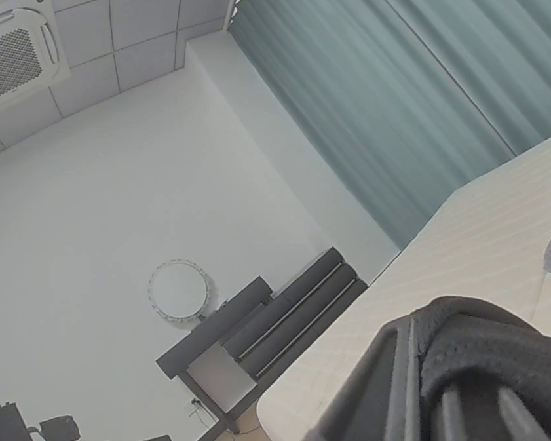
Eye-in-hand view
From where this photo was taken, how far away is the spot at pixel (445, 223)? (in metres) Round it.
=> roughly 1.3 metres
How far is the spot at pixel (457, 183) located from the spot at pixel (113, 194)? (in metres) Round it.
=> roughly 2.9 metres
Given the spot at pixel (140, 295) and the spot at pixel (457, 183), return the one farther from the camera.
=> the spot at pixel (140, 295)
